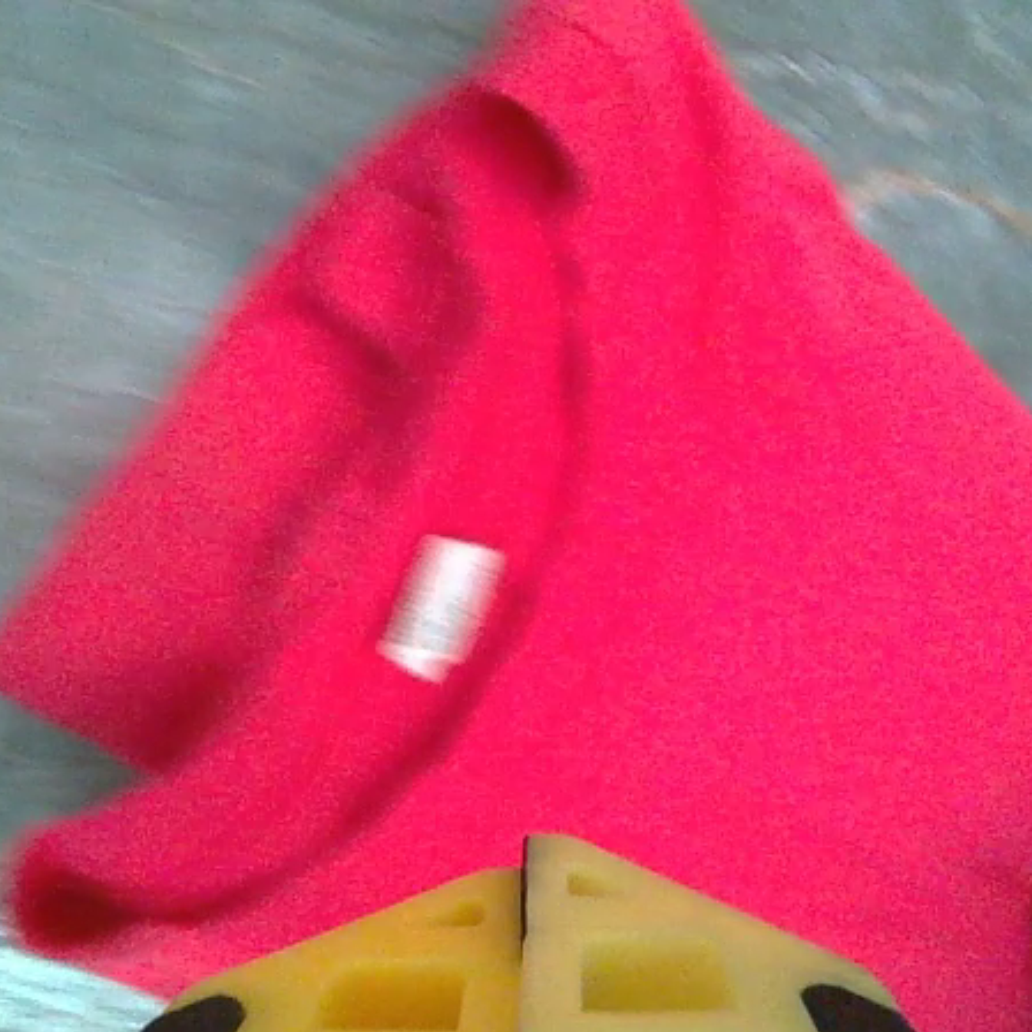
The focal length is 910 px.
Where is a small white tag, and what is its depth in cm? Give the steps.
Location: (443, 604)
Edges: (413, 677), (467, 542)
Apparent size = √((467 − 413)² + (677 − 542)²) = 145 px
Physical size ≈ 3.0 cm
Distance = focal length × physical size / apparent size = 910 × 3.0 / 145 = 18.8 cm
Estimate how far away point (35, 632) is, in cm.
17.1
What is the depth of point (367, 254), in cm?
18.0
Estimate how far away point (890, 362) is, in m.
0.214
